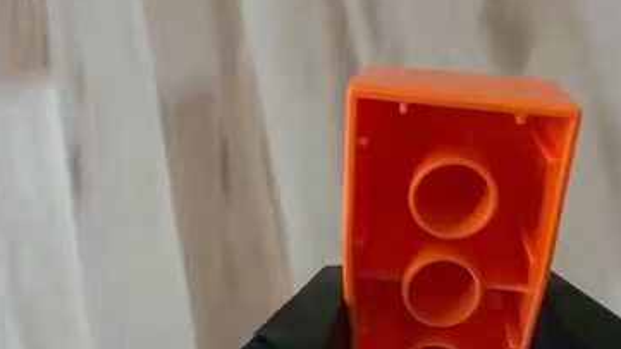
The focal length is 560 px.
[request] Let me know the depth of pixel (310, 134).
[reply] 9.4 in from the camera.
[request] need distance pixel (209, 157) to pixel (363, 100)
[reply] About 6.9 in.
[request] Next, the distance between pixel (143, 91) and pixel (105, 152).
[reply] I'd say 1.2 in.
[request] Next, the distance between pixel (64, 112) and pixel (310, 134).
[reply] 4.3 in
